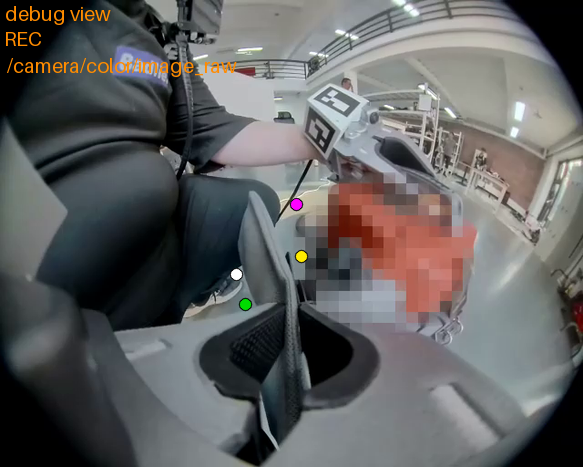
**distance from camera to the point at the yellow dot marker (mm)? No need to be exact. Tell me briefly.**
606 mm.

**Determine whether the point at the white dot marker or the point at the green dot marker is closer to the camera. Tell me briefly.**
That's the point at the green dot marker.

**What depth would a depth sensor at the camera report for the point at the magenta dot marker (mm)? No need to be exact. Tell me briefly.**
Close to 1027 mm.

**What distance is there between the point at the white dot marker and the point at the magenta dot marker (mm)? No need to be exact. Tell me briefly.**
It comes to 667 mm.

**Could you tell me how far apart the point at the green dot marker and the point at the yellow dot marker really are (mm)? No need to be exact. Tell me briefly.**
About 304 mm.

